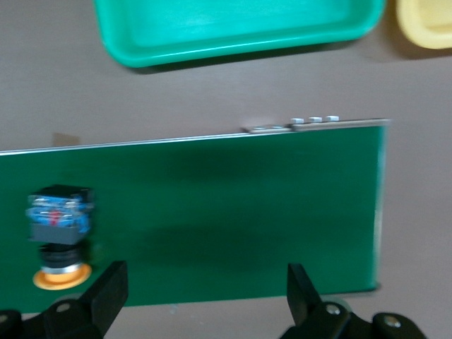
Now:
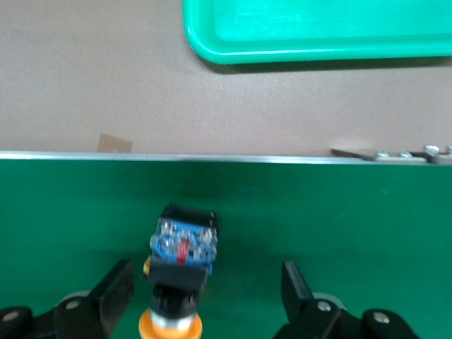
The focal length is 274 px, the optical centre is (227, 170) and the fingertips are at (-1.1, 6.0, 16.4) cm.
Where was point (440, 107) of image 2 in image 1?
[326, 84]
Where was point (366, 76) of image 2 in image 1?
[263, 64]
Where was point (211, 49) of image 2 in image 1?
[126, 56]
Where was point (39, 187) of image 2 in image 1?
out of view
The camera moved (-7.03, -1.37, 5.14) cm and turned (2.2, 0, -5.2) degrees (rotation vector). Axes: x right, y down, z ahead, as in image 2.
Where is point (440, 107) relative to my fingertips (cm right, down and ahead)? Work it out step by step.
Same point in image 1: (326, 84)
Lens distortion: small
Corrected for the turn = (326, 84) rotated by (-2.2, 0, 5.2) degrees = (332, 105)
Parallax in x = 332 − 440 = -108 px
Pixels from centre = 332 − 227 = 105 px
Depth = (focal length × move right − pixels from centre × move ahead) ÷ parallax = (274 × (-7.03) − 105 × 5.14) ÷ (-108) = (-1926.22 − 539.7) ÷ (-108) = -2465.92 ÷ (-108) = 22.8 cm
Right of the camera ≈ 17.9 cm
Down from the camera ≈ -5.3 cm
Offset = (right, down, depth) − fingertips = (17.9, -5.3, 22.8) − (-1.1, 6.0, 16.4) = (19.0, -11.3, 6.4) cm
Between the fingers? no
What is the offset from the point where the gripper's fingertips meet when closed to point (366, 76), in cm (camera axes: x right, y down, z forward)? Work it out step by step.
Same point in image 1: (263, 64)
Lens distortion: small
Corrected for the turn = (263, 64) rotated by (-2.2, 0, 5.2) degrees = (271, 80)
Parallax in x = 271 − 366 = -95 px
Pixels from centre = 271 − 227 = 44 px
Depth = (focal length × move right − pixels from centre × move ahead) ÷ parallax = (274 × (-7.03) − 44 × 5.14) ÷ (-95) = (-1926.22 − 226.16) ÷ (-95) = -2152.38 ÷ (-95) = 22.7 cm
Right of the camera = (x − centre x) × depth ÷ focal length = (366 − 227) × 22.7 ÷ 274 = 11.5 cm
Down from the camera = (y − centre y) × depth ÷ focal length = (76 − 170) × 22.7 ÷ 274 = -7.8 cm
Offset = (right, down, depth) − fingertips = (11.5, -7.8, 22.7) − (-1.1, 6.0, 16.4) = (12.6, -13.8, 6.3) cm
Between the fingers? no
